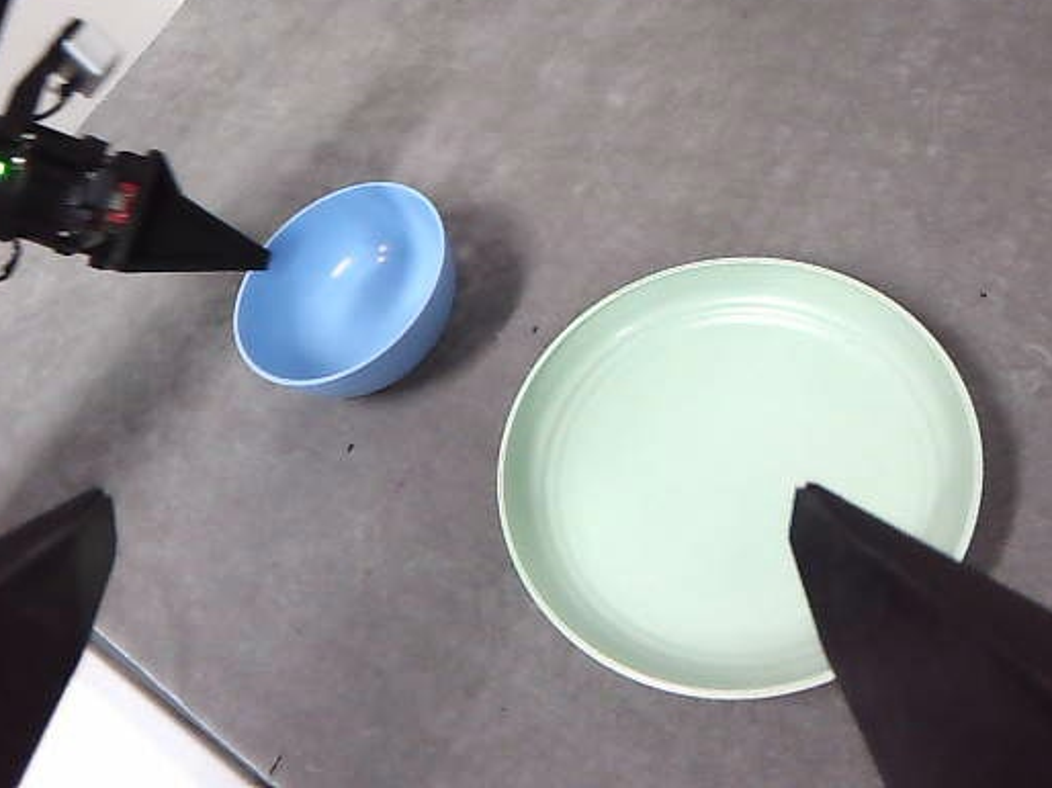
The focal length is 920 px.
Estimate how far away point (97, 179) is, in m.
0.461
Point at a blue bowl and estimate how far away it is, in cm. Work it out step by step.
Pixel: (346, 308)
Opposite edges: (290, 385), (418, 192)
Size in the image = √((418 − 290)² + (385 − 192)²) = 232 px
Real size ≈ 12.8 cm
Depth = focal length × real size ÷ size in the image = 920 × 12.8 ÷ 232 = 50.8 cm
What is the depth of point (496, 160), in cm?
58.5
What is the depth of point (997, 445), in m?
0.371
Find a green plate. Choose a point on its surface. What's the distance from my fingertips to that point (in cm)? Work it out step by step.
Where the fingertips would meet: at (459, 515), depth ≈ 12.3 cm
Green plate: at (725, 383), depth ≈ 42.6 cm
Forward = object depth − fingertip depth = 42.6 − 12.3 = 30.3 cm
Right of the fingertips ≈ 12.5 cm
Down from the fingertips ≈ 1.2 cm
Straight-line distance = √(forward² + right² + down²) = √(30.3² + 12.5² + 1.2²) = 32.8 cm
